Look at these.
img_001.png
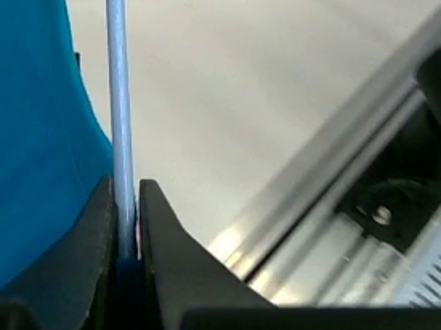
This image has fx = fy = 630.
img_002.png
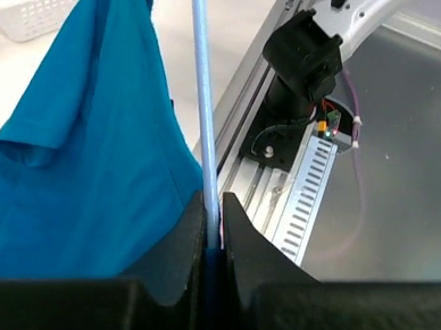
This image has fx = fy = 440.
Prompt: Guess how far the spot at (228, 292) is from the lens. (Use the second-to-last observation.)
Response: 3.3 inches.

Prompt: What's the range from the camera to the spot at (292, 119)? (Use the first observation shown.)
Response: 23.6 inches.

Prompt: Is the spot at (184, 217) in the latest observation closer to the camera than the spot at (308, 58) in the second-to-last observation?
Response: Yep.

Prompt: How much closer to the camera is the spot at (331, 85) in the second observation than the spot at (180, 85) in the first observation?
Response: 3.2 inches.

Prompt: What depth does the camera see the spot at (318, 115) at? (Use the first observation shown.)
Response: 23.9 inches.

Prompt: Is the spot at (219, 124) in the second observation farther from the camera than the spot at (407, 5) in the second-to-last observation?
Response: Nope.

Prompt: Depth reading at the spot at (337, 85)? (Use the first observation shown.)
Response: 24.9 inches.

